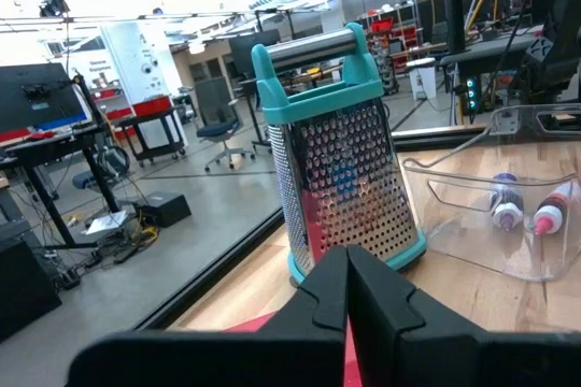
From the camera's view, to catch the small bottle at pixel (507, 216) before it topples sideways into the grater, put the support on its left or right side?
left

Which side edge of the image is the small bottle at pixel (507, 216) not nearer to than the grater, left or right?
left

